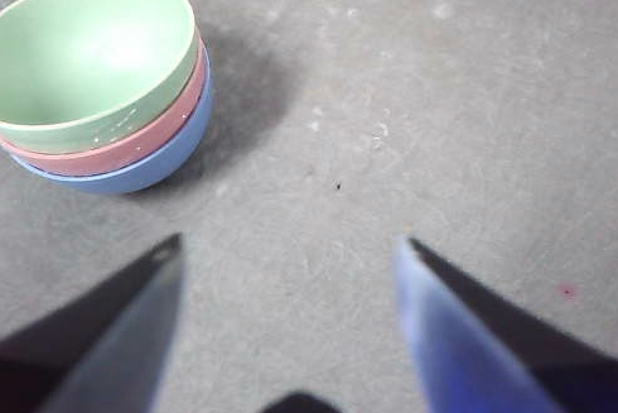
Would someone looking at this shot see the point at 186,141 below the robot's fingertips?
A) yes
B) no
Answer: B) no
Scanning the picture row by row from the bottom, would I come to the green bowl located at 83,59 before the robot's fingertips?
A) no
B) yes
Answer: A) no
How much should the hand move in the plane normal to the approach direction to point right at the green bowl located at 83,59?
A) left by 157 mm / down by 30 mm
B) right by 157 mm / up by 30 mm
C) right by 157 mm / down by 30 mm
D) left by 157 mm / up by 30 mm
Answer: A) left by 157 mm / down by 30 mm
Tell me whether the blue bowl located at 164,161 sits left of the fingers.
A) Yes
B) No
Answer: A) Yes
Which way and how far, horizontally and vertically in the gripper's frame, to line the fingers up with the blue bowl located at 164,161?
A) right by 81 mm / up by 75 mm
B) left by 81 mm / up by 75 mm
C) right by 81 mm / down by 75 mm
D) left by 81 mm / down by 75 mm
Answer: D) left by 81 mm / down by 75 mm
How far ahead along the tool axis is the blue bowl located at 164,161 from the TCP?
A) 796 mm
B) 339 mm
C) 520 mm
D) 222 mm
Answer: D) 222 mm
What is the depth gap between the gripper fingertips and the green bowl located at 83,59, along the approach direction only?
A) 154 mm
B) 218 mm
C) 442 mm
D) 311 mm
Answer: D) 311 mm
